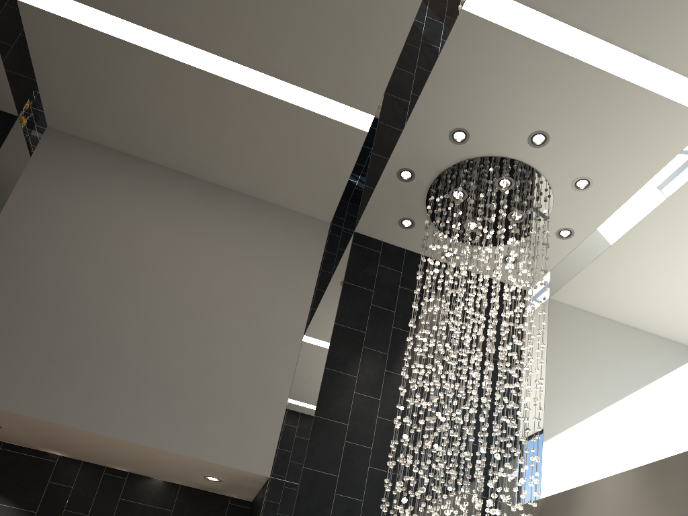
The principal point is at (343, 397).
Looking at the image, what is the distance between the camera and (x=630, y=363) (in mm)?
7371

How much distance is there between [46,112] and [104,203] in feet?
3.65

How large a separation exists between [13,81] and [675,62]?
6.02 meters

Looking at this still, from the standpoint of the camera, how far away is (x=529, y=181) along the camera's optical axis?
556 cm

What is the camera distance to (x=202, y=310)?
5989 millimetres

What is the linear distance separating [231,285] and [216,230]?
697 millimetres

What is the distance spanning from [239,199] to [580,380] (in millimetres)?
4577

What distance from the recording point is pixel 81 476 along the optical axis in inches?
249

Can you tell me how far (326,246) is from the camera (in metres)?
6.70

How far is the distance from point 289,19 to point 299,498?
413 centimetres

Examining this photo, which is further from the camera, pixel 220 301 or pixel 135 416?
pixel 220 301

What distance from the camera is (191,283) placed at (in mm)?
6065

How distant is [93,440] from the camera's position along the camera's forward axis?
5513 millimetres

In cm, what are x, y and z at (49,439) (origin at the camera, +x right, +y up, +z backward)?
(-295, -43, -580)

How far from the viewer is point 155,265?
6017mm

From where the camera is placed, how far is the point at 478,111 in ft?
16.9

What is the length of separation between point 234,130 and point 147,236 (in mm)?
1417

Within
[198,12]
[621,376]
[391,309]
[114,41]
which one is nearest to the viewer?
[198,12]

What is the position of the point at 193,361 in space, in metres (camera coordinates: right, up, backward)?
(-1.50, 0.36, -5.77)

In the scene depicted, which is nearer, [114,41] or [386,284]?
[114,41]

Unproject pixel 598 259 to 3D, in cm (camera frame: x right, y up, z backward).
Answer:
(290, 156, -658)

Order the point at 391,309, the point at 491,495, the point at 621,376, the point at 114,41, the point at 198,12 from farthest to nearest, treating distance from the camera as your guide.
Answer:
the point at 621,376
the point at 391,309
the point at 114,41
the point at 198,12
the point at 491,495
